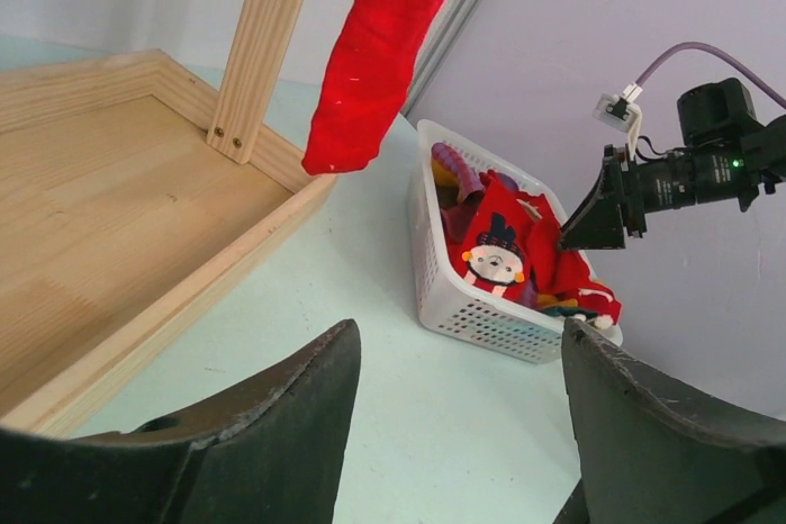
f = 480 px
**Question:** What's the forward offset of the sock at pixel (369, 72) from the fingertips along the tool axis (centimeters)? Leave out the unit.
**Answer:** 21.1

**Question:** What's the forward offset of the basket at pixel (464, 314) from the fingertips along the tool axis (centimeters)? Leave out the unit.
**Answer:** 20.8

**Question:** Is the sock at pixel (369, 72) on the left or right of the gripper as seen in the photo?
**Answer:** left

